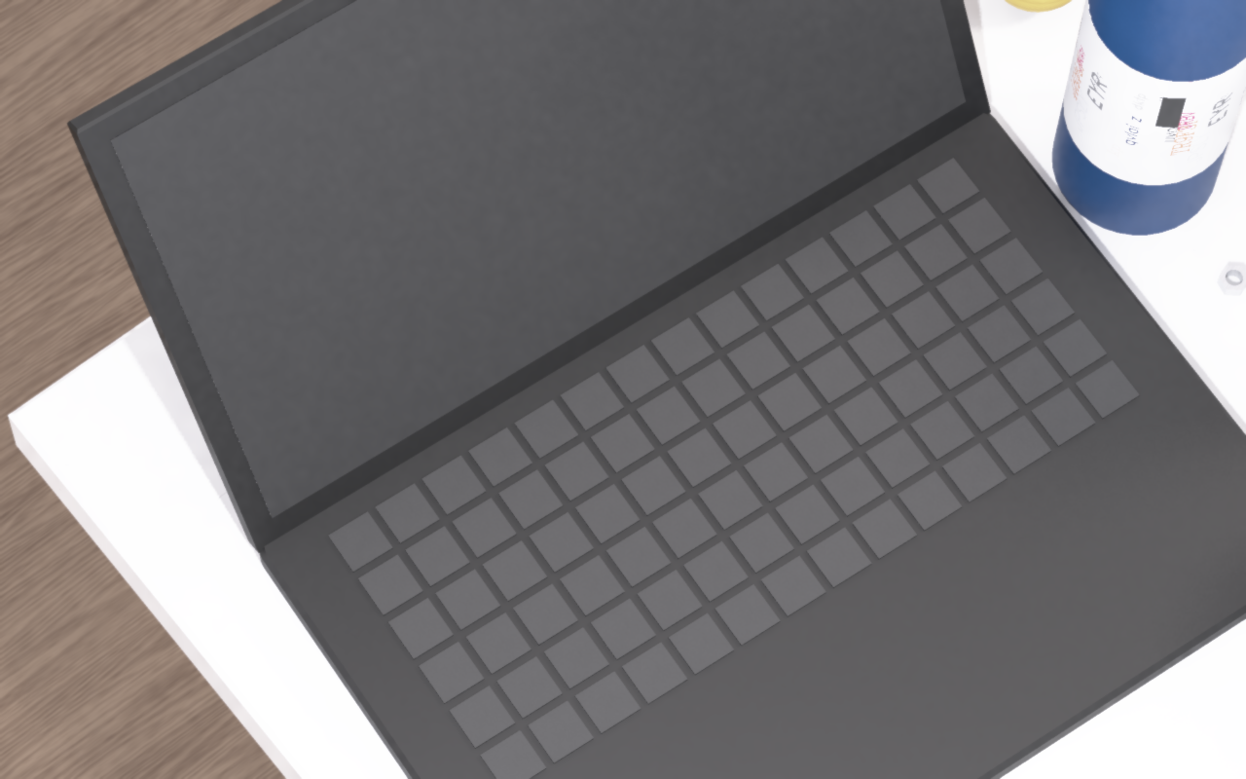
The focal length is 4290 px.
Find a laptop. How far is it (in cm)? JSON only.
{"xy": [671, 385], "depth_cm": 149.1}
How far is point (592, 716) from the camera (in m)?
1.44
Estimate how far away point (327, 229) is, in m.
1.41
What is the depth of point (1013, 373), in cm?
149.4
